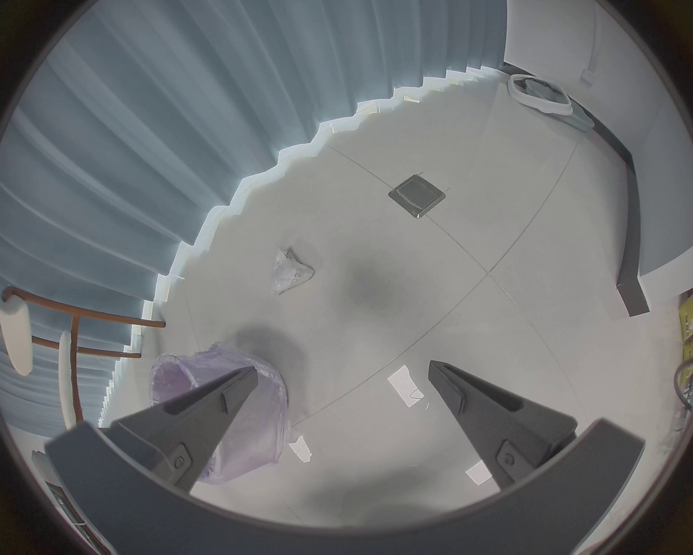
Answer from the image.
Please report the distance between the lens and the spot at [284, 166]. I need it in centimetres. Somewhere near 65.3 cm.
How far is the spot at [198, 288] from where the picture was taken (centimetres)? About 58.2 cm.
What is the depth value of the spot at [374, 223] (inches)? I'd say 18.8 in.
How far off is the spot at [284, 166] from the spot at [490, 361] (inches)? About 35.3 in.
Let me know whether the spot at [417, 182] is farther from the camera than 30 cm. Yes
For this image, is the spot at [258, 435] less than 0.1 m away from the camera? No
